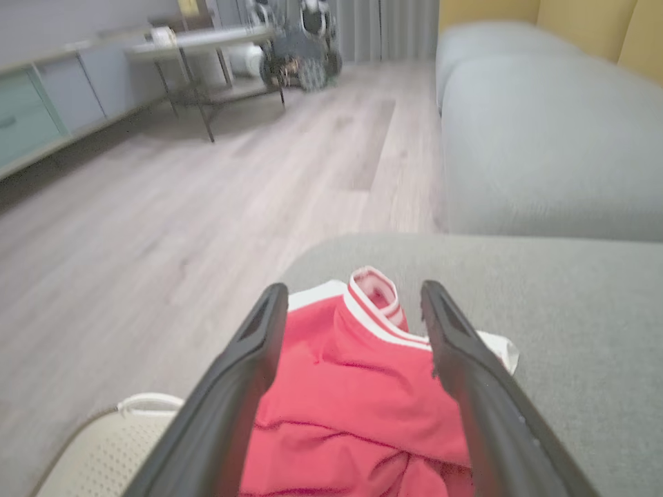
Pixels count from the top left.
pixel <387, 219> vs pixel <565, 400> farther: pixel <387, 219>
pixel <235, 377> observed depth (mm): 71
pixel <485, 27>/pixel <300, 450> farther from lens: pixel <485, 27>
spatial distance pixel <485, 27> to pixel <159, 293> (mm): 2203
camera depth of pixel <468, 357> (mm): 74
depth at pixel <159, 293> (mm): 927
